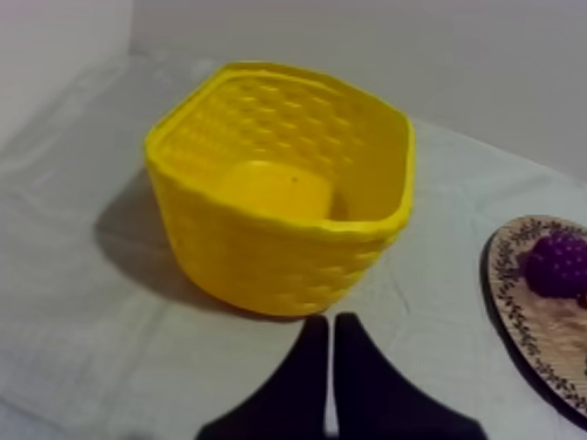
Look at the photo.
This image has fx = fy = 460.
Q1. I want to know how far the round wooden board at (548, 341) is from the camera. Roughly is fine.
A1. 36 centimeters

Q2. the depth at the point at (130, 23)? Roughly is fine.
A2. 65 centimeters

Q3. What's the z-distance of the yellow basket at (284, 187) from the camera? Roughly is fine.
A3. 46 centimeters

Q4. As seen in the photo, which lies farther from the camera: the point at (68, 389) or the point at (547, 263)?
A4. the point at (547, 263)

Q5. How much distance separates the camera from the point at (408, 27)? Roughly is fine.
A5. 60 centimeters

